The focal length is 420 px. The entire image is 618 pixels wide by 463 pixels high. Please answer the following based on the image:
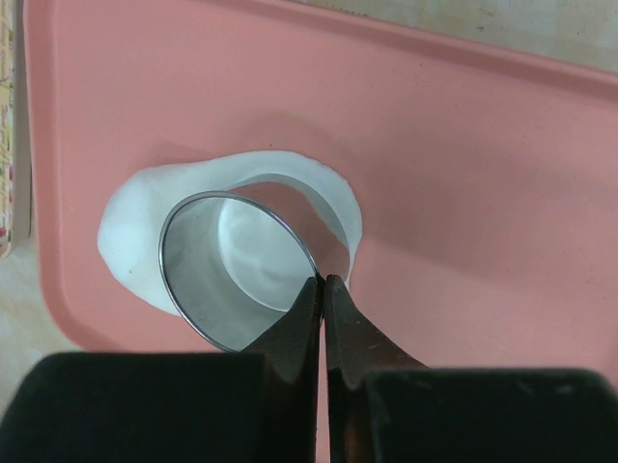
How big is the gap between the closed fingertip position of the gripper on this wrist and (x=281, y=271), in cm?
3.9

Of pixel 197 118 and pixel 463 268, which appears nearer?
pixel 463 268

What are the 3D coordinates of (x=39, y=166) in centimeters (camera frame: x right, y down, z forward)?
(-15.8, -3.8, 24.9)

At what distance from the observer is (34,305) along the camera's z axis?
1.016 ft

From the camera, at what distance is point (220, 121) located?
18.9 centimetres

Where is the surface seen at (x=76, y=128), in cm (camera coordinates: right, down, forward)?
(-12.7, -5.6, 23.2)

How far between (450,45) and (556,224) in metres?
0.071

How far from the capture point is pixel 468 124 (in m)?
0.144

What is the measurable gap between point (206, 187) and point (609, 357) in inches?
6.87

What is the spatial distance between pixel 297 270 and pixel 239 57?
0.307 ft

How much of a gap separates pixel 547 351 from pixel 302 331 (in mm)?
112

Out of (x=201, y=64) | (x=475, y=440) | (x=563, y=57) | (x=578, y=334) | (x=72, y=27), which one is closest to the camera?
(x=475, y=440)

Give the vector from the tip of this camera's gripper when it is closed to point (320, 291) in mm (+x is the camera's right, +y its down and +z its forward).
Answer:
(-2, 0, -17)

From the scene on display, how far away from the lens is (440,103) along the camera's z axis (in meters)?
0.146

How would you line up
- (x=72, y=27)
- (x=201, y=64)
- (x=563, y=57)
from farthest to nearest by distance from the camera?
(x=72, y=27), (x=201, y=64), (x=563, y=57)

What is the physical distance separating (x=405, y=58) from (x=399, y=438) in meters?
0.143

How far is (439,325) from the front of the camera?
0.171 m

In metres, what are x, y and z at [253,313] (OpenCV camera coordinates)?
(-0.025, 0.037, 0.188)

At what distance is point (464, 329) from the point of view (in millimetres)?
167

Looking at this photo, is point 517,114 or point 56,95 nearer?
point 517,114

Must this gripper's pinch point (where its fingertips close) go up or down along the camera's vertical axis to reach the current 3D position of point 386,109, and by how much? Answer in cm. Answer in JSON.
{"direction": "up", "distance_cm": 6.5}

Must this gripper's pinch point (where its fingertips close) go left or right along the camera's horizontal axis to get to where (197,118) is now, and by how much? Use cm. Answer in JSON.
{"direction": "left", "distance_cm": 5.7}

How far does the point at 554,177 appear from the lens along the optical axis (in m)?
0.137

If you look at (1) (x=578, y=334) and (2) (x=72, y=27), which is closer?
(1) (x=578, y=334)

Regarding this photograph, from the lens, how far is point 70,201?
0.252 metres

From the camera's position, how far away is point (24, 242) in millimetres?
289

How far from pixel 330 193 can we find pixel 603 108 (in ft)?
0.321
